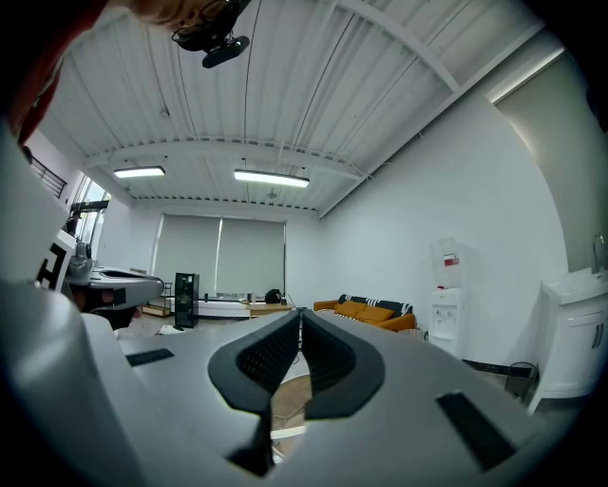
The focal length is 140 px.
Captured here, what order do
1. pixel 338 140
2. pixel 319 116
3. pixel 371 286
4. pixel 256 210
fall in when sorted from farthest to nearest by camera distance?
pixel 256 210
pixel 371 286
pixel 338 140
pixel 319 116

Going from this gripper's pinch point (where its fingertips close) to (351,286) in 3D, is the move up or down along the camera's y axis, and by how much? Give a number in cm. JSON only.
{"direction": "down", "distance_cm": 78.6}

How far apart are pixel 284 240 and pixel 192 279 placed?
226.5cm

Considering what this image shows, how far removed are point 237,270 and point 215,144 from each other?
105.30 inches

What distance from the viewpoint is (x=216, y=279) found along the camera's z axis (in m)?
3.065

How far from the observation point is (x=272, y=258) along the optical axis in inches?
138.71

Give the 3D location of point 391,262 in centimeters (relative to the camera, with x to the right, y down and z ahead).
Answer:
(119.4, 28.4, 175.3)

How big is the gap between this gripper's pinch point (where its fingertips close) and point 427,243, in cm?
181.2

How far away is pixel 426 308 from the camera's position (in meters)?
1.196

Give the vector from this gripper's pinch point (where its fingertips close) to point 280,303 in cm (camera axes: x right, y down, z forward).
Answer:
(-49.3, 132.0, 286.0)

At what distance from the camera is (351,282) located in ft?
8.316

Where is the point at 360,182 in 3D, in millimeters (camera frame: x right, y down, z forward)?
(987, -1022, 2291)

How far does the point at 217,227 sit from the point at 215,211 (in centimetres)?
40.9

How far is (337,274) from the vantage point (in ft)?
9.768

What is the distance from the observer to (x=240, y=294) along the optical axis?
3158 millimetres

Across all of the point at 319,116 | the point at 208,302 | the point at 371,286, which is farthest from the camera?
the point at 208,302

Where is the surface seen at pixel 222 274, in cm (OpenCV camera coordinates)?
(-193.6, 79.9, 313.0)

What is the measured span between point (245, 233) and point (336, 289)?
255.6cm

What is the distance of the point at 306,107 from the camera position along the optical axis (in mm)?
1283

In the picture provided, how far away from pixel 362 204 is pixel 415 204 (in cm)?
102.4

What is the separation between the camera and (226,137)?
158.6 cm

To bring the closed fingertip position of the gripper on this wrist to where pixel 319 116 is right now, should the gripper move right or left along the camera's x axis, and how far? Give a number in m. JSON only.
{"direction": "right", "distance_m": 0.198}

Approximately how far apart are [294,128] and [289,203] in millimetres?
2032

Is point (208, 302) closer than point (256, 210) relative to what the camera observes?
Yes

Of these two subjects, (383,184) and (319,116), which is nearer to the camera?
(319,116)

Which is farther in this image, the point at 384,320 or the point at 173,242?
the point at 173,242

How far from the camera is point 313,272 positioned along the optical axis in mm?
3552
